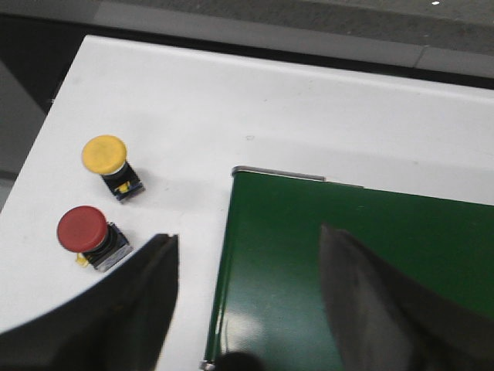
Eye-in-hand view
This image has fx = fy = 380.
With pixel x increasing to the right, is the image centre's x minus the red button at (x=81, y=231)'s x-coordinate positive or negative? Positive.
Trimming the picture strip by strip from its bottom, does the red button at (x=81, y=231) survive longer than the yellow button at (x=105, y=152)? No.
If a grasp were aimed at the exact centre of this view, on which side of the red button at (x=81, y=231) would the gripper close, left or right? Right.
